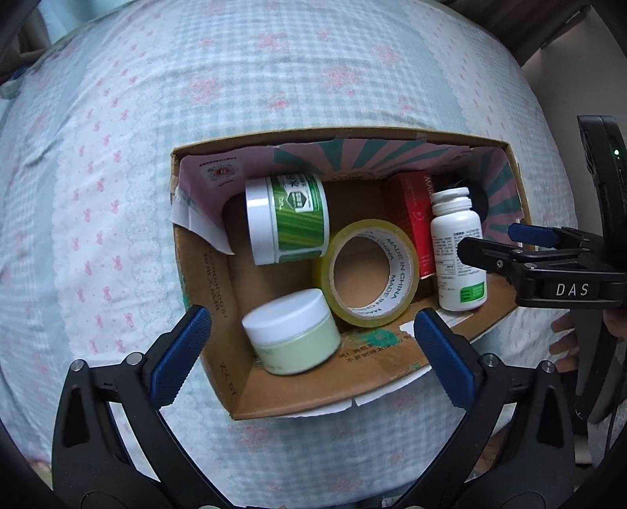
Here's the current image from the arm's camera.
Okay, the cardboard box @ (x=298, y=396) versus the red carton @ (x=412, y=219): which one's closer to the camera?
The cardboard box
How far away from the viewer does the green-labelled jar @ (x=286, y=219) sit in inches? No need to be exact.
6 inches
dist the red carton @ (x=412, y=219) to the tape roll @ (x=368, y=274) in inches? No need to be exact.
3 inches
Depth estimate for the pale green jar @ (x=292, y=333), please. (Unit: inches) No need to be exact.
6 inches
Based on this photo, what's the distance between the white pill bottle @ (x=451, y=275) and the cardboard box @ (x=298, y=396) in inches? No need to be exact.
6 inches
